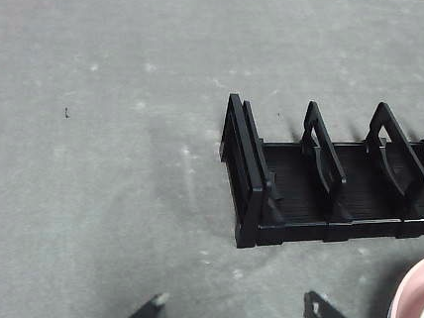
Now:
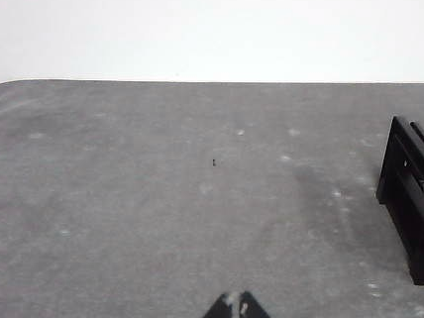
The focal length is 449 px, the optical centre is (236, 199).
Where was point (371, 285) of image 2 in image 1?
[203, 253]
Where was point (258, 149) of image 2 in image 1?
[112, 92]
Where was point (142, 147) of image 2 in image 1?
out of view
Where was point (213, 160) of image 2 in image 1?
[65, 110]
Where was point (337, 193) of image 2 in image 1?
[186, 151]
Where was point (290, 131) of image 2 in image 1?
[147, 65]
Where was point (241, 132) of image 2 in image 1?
[94, 67]
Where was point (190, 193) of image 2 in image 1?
[43, 157]
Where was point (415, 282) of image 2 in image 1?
[237, 246]
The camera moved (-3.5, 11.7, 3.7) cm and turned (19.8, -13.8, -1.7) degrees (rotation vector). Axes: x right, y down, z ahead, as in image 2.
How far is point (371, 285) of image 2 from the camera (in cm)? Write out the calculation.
Match in image 1: (203, 253)
Lens distortion: small
Corrected for the turn = (203, 253) rotated by (-19.8, 13.8, 1.7) degrees = (311, 427)
Disparity in y = 427 − 285 = 142 px
Pixels from centre = 427 − 199 = 228 px
Depth = (focal length × move down − pixels from centre × move ahead) ÷ disparity = (449 × 11.7 − 228 × 3.7) ÷ 142 = (5253.3 − 843.6) ÷ 142 = 4409.7 ÷ 142 = 31.1 cm
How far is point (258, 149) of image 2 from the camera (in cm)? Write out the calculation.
Match in image 1: (112, 92)
Lens distortion: small
Corrected for the turn = (112, 92) rotated by (-19.8, 13.8, 1.7) degrees = (226, 249)
Disparity in y = 249 − 149 = 100 px
Pixels from centre = 249 − 199 = 50 px
Depth = (focal length × move down − pixels from centre × move ahead) ÷ disparity = (449 × 11.7 − 50 × 3.7) ÷ 100 = (5253.3 − 185) ÷ 100 = 5068.3 ÷ 100 = 50.7 cm
